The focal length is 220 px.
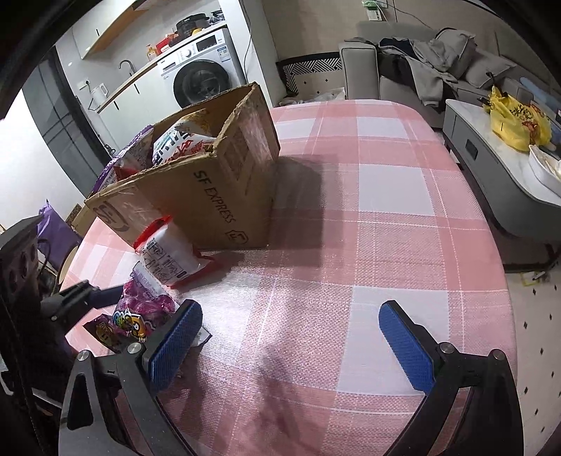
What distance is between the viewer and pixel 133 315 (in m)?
0.14

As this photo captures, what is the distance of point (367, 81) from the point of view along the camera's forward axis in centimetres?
104.7

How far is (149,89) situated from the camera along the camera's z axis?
1.57 m

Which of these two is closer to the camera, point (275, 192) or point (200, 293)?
point (200, 293)

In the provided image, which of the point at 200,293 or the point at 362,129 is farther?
the point at 362,129

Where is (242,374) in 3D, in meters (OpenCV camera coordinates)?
(-0.037, 0.102, 0.141)

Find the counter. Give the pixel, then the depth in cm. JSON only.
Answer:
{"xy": [386, 196], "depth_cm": 21.3}

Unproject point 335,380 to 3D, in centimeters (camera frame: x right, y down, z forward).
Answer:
(3.2, 9.6, 12.5)

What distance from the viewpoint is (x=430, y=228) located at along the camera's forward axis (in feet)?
0.58

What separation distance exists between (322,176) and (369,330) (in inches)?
7.27

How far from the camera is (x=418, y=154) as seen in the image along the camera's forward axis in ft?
0.81

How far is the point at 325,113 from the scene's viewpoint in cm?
37.8

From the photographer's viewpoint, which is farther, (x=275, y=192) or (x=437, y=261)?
(x=275, y=192)

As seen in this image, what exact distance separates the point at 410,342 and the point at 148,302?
0.19 meters

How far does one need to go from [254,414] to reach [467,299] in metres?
0.19

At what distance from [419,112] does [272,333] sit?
1559 millimetres

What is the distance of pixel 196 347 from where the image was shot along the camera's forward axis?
161 mm

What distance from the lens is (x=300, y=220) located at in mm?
219
